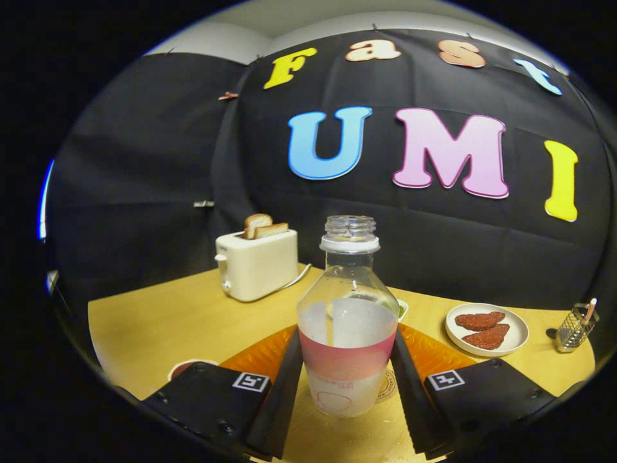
- Next: the plate at (x=515, y=334) or the spot at (x=221, y=274), which is closer to the camera?
[A] the plate at (x=515, y=334) [B] the spot at (x=221, y=274)
- [A] the plate at (x=515, y=334)
- What is the true 3D distance from the bottle at (x=348, y=334) to the plate at (x=515, y=334)?
[A] 70.2 centimetres [B] 112.5 centimetres [C] 43.8 centimetres
- [C] 43.8 centimetres
- I'm trying to figure out if the toaster at (x=258, y=263) or the orange mat at (x=431, y=350) is closer to the camera. Which?
[A] the toaster [B] the orange mat
- [B] the orange mat
- How far into the scene is the bottle at (x=348, y=334), counting from the camera?
[A] 5.9 centimetres [B] 9.3 centimetres
- [B] 9.3 centimetres
- Is the spot at (x=451, y=370) in excess of 4 centimetres from the lens?
[A] No [B] Yes
- [B] Yes
- Please tell me the depth of the spot at (x=270, y=116) as seen from the camera.
[A] 175.3 centimetres [B] 81.7 centimetres
- [B] 81.7 centimetres
